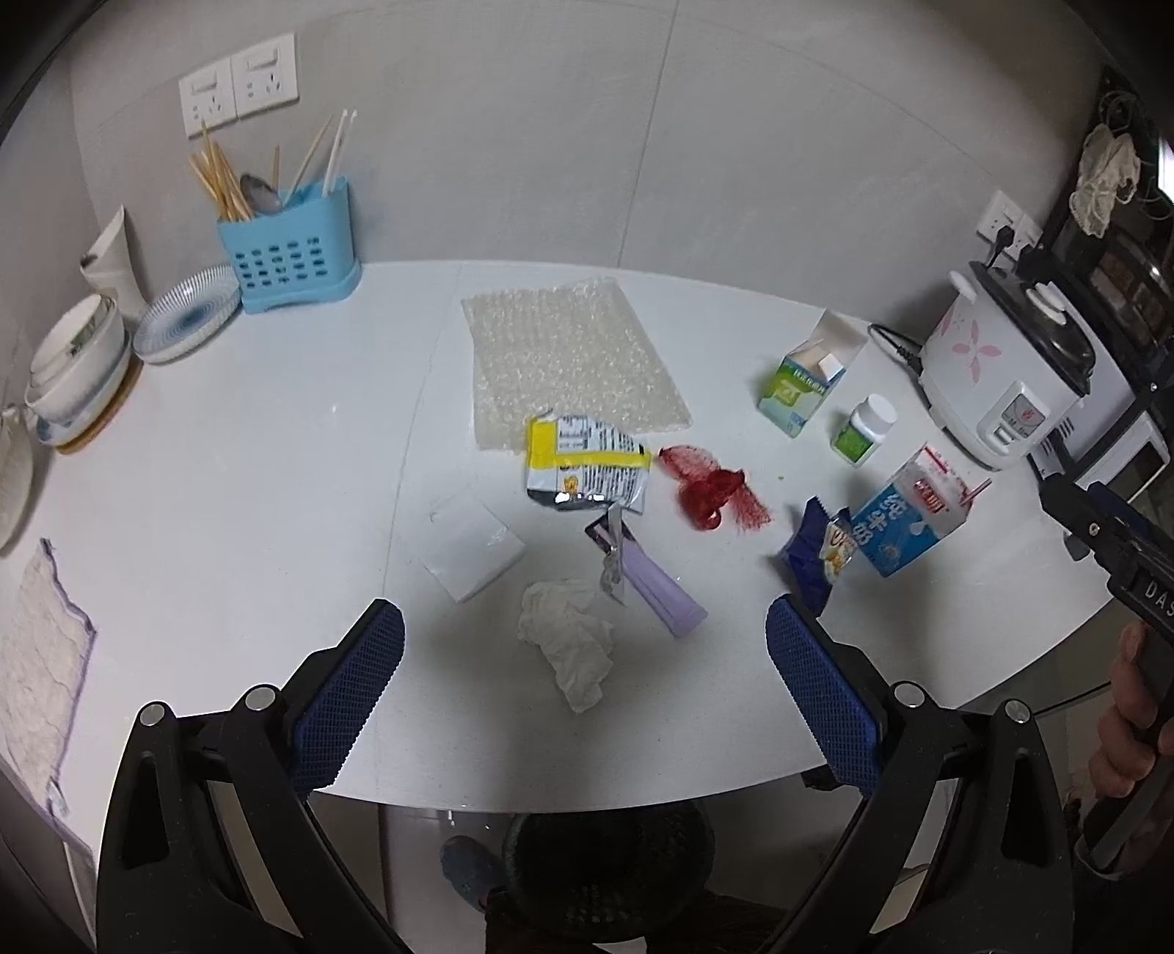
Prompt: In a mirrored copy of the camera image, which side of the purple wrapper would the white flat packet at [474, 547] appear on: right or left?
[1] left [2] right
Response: [2] right

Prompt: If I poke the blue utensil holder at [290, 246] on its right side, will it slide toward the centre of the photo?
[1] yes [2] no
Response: [2] no

